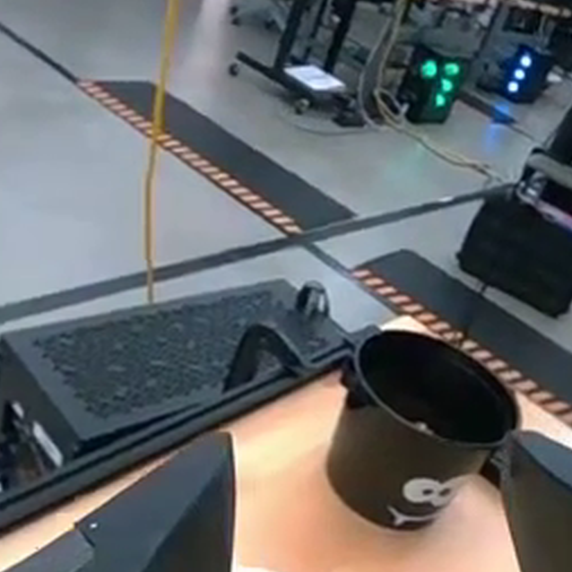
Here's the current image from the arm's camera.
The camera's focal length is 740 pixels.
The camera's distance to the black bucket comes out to 0.676 m.
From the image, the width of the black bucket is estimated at 0.174 m.
